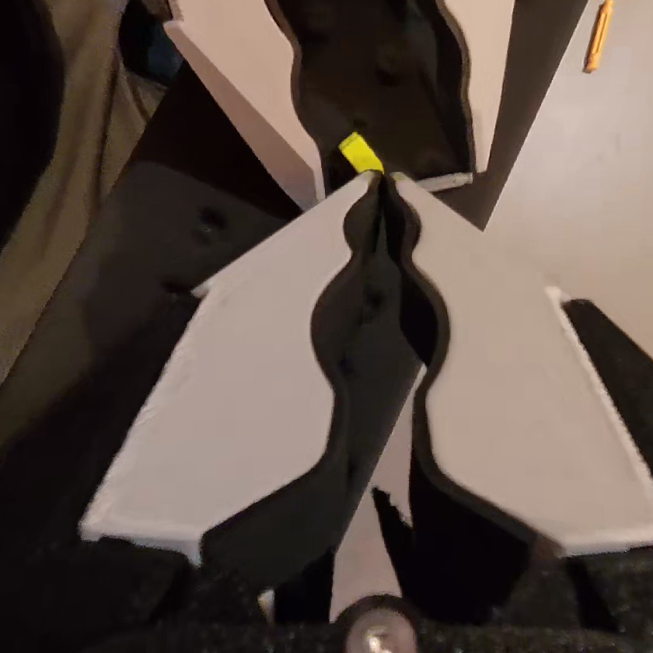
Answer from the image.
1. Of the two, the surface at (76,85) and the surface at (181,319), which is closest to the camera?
The surface at (181,319) is closest.
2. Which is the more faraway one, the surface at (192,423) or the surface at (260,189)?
The surface at (260,189) is deeper.
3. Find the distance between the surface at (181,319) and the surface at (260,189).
My estimate is 85 millimeters.
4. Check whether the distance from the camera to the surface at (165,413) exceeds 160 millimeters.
no
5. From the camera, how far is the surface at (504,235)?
It's about 201 millimeters away.
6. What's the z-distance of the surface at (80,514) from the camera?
That's 71 millimeters.
